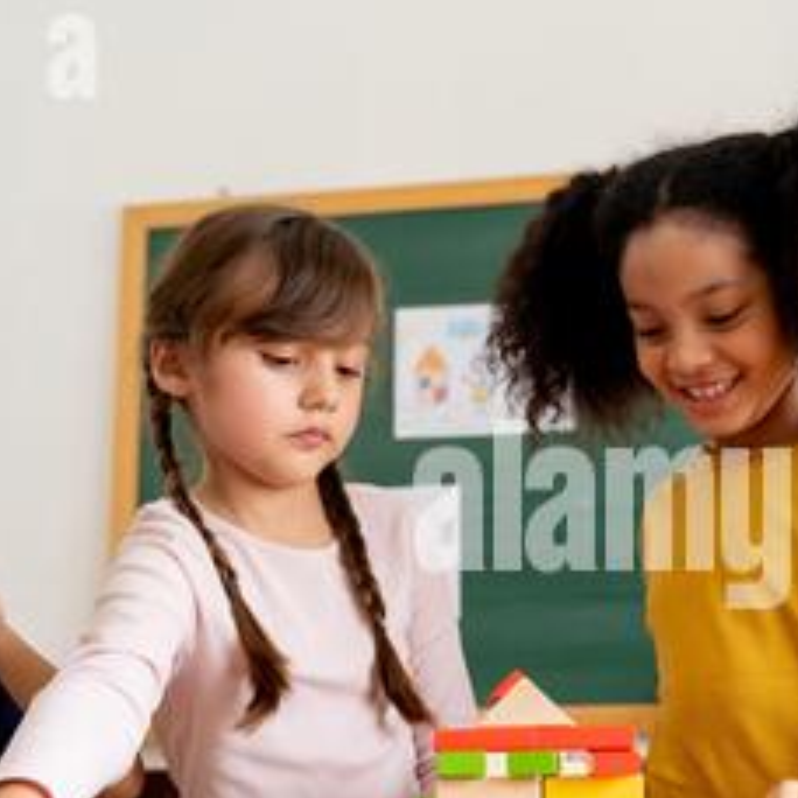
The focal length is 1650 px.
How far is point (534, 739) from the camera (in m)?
0.77
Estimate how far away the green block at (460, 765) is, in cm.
76.9
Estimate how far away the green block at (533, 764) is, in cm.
76.5
